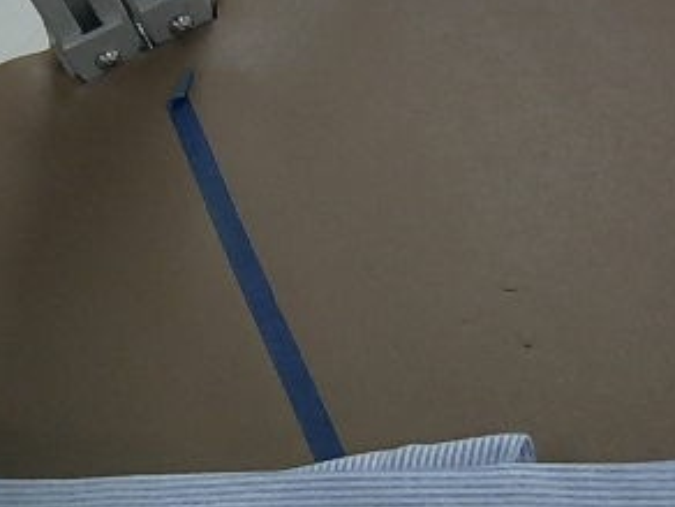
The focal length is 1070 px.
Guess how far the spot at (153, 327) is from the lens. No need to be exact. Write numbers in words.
Three hundred eighty-three millimetres.
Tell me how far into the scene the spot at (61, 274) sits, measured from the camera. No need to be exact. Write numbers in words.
Four hundred two millimetres.
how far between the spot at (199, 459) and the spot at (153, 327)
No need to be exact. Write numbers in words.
Fifty-four millimetres.
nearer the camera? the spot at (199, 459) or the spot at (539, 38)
The spot at (199, 459).
